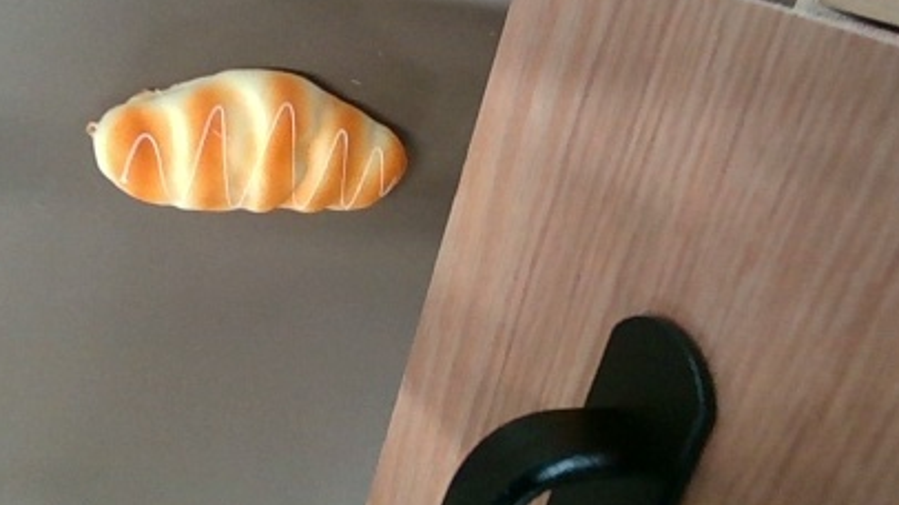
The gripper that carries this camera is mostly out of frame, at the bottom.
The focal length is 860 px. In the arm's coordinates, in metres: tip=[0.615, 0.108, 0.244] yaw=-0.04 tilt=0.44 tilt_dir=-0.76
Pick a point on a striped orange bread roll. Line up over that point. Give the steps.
Striped orange bread roll: at (253, 140)
Spot straight below the gripper: (192, 119)
Offset right in the picture ≈ 0.023 m
Offset up in the picture ≈ -0.010 m
Picture right, in the arm's axes = (cos(yaw), sin(yaw)) = (cos(-0.04), sin(-0.04)) = (0.999, -0.040)
Picture up, in the arm's axes = (-sin(yaw), cos(yaw)) = (0.040, 0.999)
Move = offset right * picture right + offset up * picture up = 0.023 * (0.999, -0.040) + (-0.010) * (0.040, 0.999) = (0.023, -0.011) m
Goal = tip + move = (0.615, 0.108) + (0.023, -0.011) = (0.638, 0.097) m
Distance to move = sqrt(0.023^2 + (-0.011)^2) = 0.025 m
Lined up before the move (within 0.02 m)? 0.025 >= 0.02, so no
